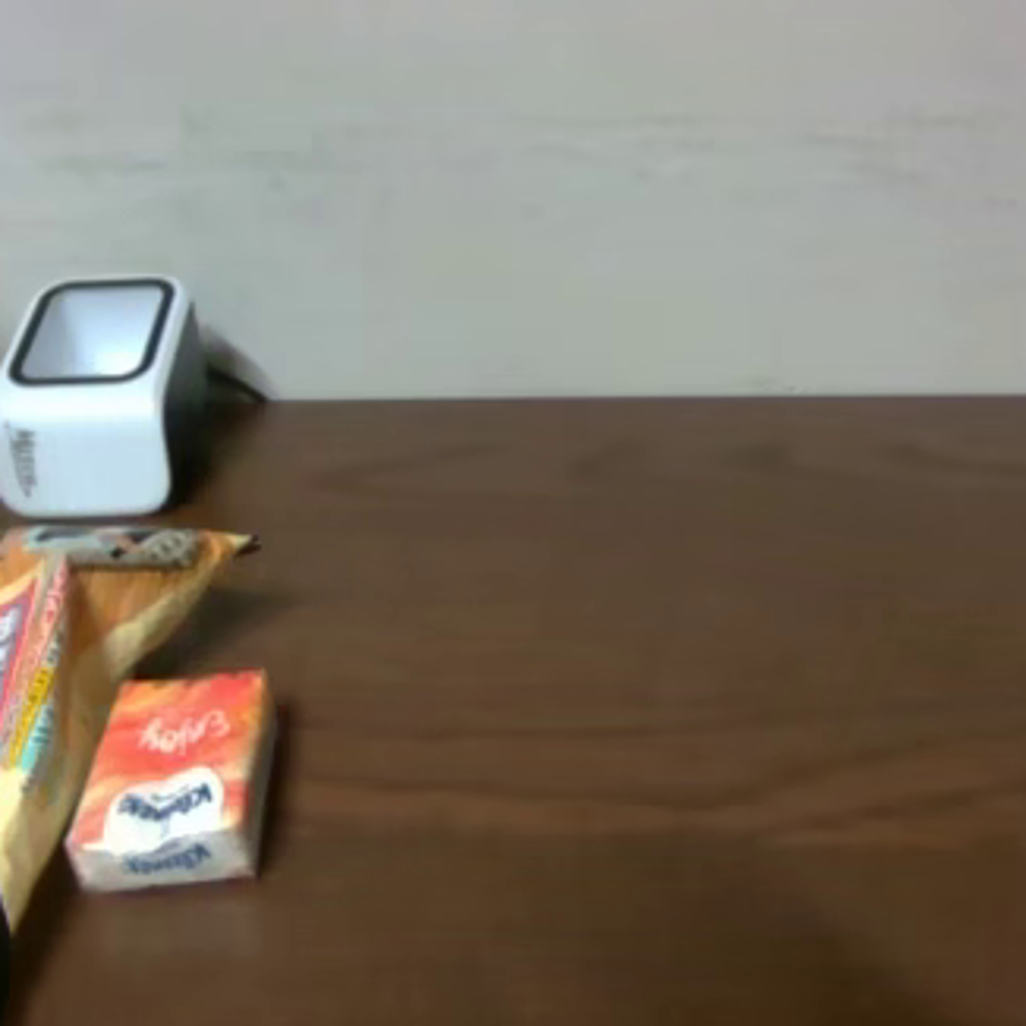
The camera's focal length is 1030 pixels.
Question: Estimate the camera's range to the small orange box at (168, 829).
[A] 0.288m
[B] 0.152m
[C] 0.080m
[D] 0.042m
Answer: A

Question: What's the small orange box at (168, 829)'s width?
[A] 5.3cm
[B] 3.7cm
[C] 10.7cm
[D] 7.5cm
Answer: A

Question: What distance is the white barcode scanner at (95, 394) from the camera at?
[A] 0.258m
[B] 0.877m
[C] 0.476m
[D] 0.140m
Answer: C

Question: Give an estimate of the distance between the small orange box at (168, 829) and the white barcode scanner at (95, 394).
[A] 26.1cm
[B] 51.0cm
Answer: A

